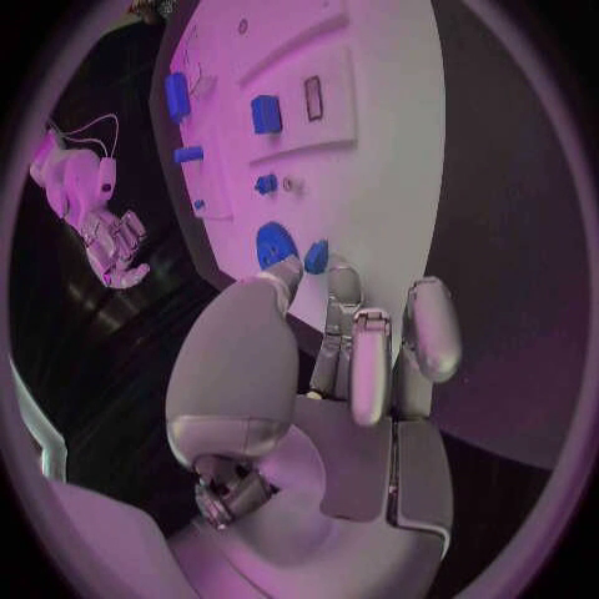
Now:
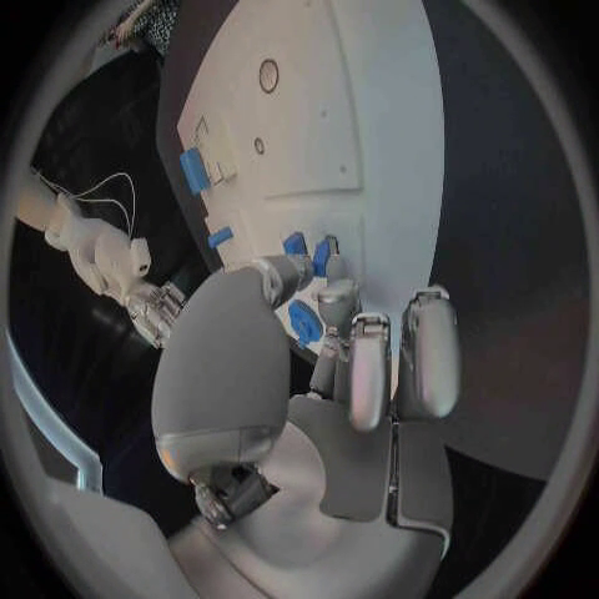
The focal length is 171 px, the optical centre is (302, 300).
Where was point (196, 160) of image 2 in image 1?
[180, 84]
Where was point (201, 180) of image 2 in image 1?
[182, 105]
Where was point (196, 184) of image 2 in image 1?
[176, 106]
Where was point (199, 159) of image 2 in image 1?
[183, 83]
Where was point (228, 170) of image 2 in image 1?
[211, 73]
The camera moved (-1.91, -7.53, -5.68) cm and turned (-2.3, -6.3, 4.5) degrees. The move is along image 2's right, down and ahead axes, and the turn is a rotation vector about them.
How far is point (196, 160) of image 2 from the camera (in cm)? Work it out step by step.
Match in image 1: (180, 84)
Lens distortion: too large to triangulate
Estimated depth ≈ 19.6 cm
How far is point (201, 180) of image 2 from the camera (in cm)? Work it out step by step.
Match in image 1: (182, 105)
Lens distortion: too large to triangulate
Estimated depth ≈ 21.3 cm
